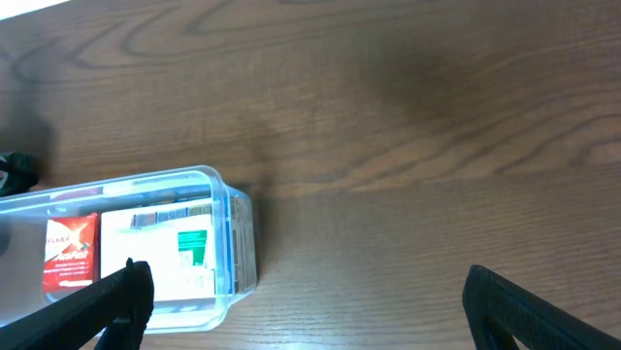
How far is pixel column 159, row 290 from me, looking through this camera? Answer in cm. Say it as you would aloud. Thirty centimetres.
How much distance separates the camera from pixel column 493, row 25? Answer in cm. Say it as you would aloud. Thirty-three centimetres.
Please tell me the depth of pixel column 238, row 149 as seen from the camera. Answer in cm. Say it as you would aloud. Thirty-seven centimetres.
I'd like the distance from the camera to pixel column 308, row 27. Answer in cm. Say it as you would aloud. Thirty-eight centimetres.
